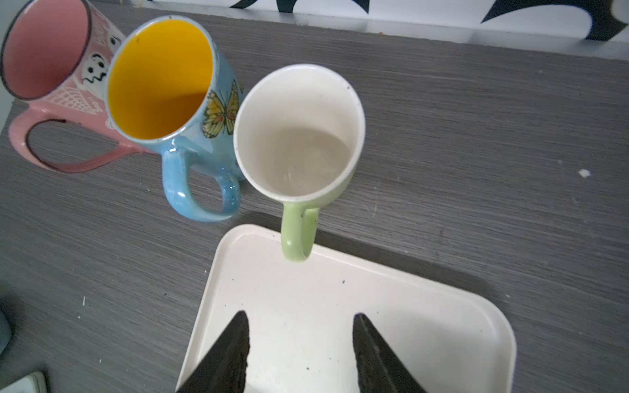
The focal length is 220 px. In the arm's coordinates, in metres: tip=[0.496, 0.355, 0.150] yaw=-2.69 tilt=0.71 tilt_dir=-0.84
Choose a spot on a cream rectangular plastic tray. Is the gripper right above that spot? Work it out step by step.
Cream rectangular plastic tray: at (340, 306)
Going straight down, the gripper lands at: (327, 281)
Gap right in the image ≈ 0.012 m
Gap up in the image ≈ -0.021 m
Image right, in the arm's axes = (cos(yaw), sin(yaw)) = (cos(-2.69), sin(-2.69)) = (-0.900, -0.436)
Image up, in the arm's axes = (-sin(yaw), cos(yaw)) = (0.436, -0.900)
Move = gap right × image right + gap up × image up = 0.012 × (-0.900, -0.436) + (-0.021) × (0.436, -0.900) = (-0.020, 0.014) m
Goal = tip + move = (0.496, 0.355) + (-0.020, 0.014) = (0.476, 0.369) m
Distance to move = √((-0.020)² + 0.014²) = 0.024 m
Lined up (within 0.02 m)? 0.024 ≥ 0.02, so no
